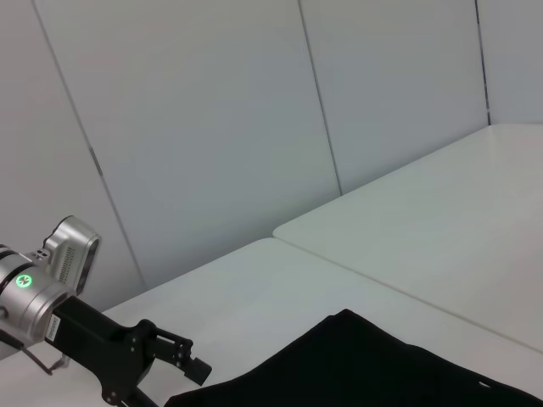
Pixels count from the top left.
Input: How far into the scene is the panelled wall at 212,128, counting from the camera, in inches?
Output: Measured from the camera, the panelled wall at 212,128 is 33.6 in away.
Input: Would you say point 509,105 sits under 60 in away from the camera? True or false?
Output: True.
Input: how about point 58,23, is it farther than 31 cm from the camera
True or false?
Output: True.
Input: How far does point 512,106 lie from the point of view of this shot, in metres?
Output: From the viewpoint of this photo, point 512,106 is 1.065 m away.
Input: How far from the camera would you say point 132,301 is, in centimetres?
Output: From the lens, point 132,301 is about 78.2 cm away.
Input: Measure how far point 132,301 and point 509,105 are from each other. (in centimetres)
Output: The straight-line distance between point 132,301 and point 509,105 is 83.2 cm.
